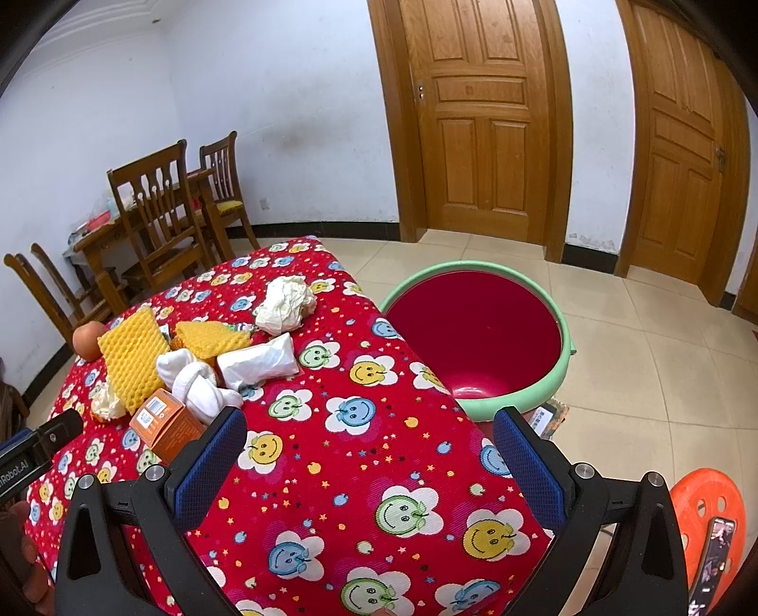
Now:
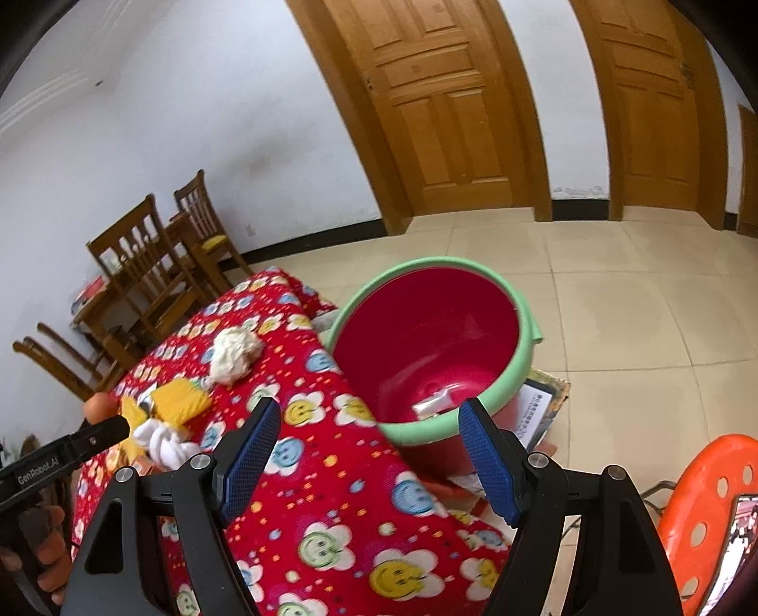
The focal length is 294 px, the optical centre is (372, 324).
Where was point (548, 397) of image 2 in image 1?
[549, 416]
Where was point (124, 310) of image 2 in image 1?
[126, 249]
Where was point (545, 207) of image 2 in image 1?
[557, 249]
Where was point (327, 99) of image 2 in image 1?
[377, 96]
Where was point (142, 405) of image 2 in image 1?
[164, 337]
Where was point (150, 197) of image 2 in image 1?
[182, 142]
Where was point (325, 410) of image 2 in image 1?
[398, 374]
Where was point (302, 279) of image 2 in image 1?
hidden
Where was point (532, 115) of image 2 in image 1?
[567, 162]
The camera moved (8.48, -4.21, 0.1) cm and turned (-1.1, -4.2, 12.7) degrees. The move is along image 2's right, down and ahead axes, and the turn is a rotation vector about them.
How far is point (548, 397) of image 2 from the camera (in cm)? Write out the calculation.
Match in image 1: (549, 416)
Lens distortion: too large to triangulate
Depth ≈ 42.1 cm
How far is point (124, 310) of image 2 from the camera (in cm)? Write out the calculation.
Match in image 1: (126, 249)
Lens distortion: too large to triangulate
Depth ≈ 156.7 cm
